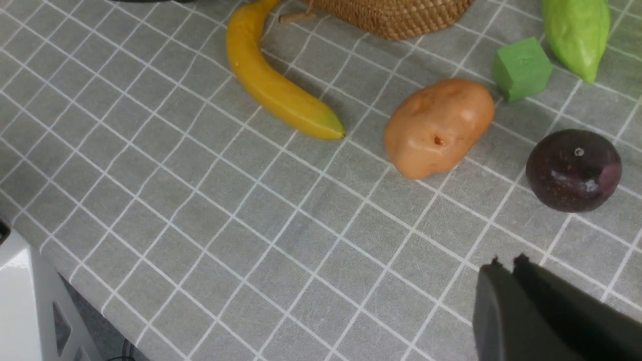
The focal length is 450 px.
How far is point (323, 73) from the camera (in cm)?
44.9
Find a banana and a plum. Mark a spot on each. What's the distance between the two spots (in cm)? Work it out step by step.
Banana: pixel (293, 106), depth ≈ 40.8 cm
Plum: pixel (574, 163), depth ≈ 32.5 cm
Offset in the image plane ≈ 21.4 cm
Depth offset = 40.8 − 32.5 = 8.3 cm
Straight-line distance = √(offset in the image plane² + depth offset²) = √(21.4² + 8.3²) = 23.0 cm
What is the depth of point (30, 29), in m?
0.549
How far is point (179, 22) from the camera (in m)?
0.506
